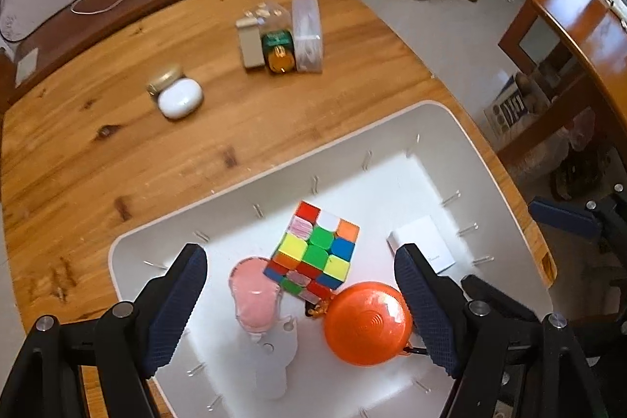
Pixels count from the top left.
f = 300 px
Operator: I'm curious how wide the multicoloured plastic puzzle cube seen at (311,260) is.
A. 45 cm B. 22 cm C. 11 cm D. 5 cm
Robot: D. 5 cm
